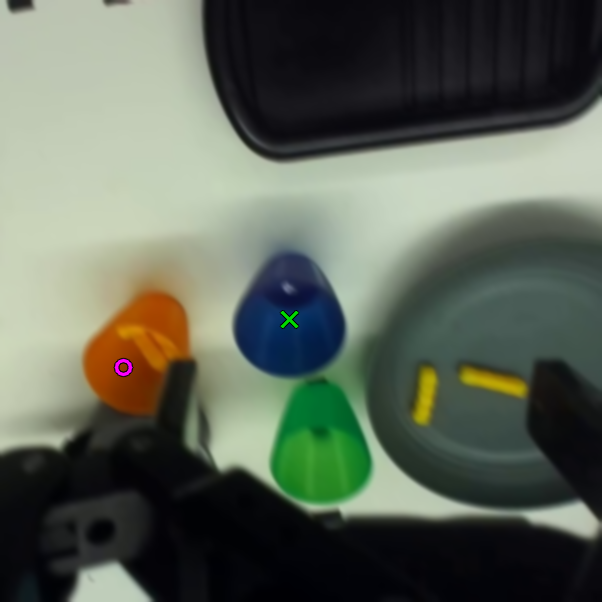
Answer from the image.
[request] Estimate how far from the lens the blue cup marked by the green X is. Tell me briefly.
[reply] I'd say 491 mm.
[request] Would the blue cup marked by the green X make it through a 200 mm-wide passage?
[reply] Yes.
